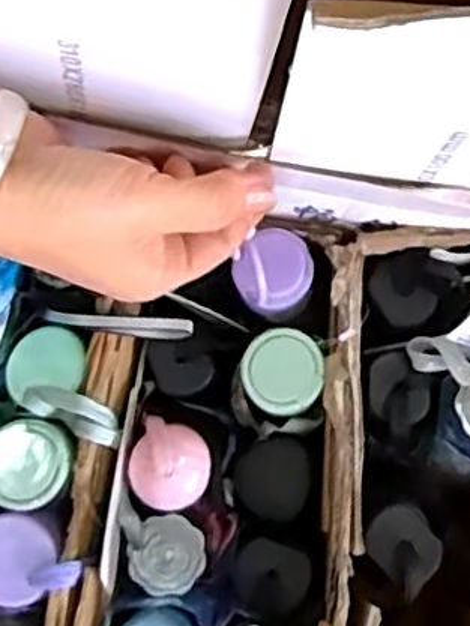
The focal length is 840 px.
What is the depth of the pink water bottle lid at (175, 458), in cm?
38.9
